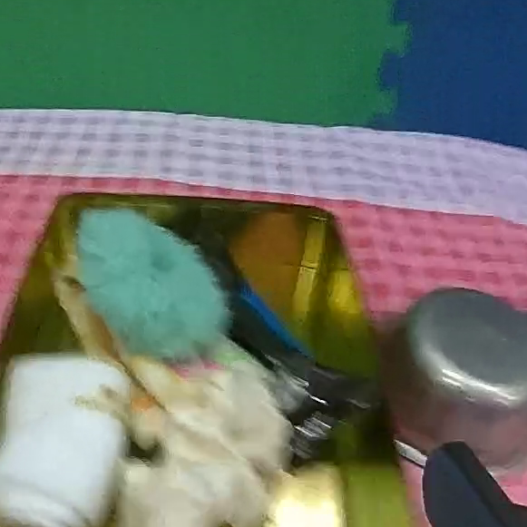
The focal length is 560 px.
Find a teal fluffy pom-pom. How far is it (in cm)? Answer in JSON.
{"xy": [149, 290], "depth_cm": 25.0}
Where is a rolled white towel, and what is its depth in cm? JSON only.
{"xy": [48, 452], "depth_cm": 20.5}
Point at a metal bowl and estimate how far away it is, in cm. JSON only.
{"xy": [471, 371], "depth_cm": 25.1}
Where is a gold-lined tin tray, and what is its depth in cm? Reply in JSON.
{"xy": [372, 526], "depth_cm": 21.2}
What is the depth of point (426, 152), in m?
0.51
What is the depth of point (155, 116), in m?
0.53
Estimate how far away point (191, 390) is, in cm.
23.6
